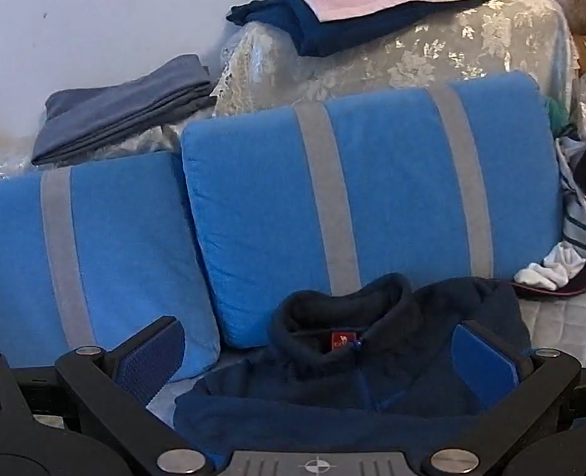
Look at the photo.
Measured from the camera, pixel <311, 303> sits behind pixel <353, 442> by 13.0 cm.
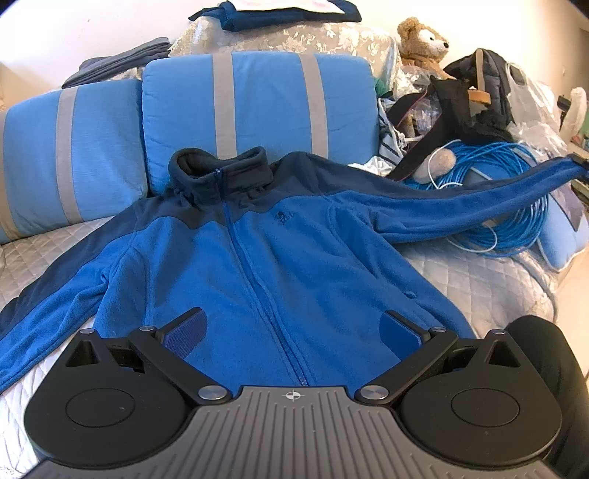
Measured from the camera, pixel <251, 184> sits behind pixel <73, 266> by 16.9 cm.
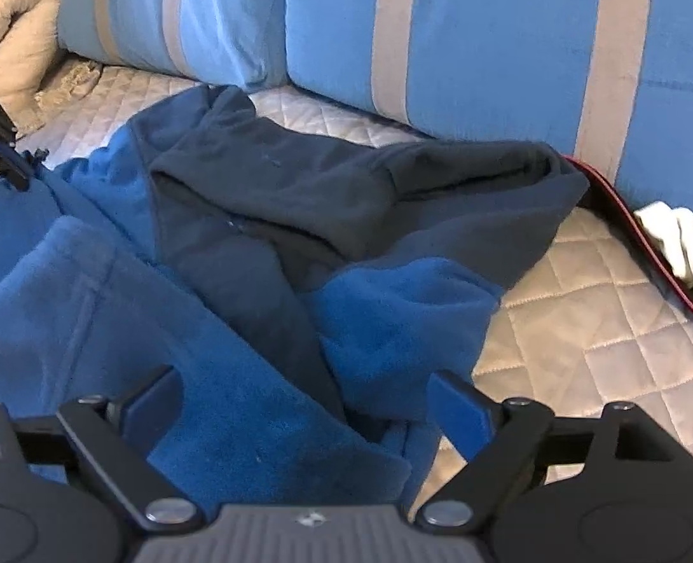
Measured from the camera, pixel <186, 237> sits behind pixel <420, 262> by 9.5 cm.
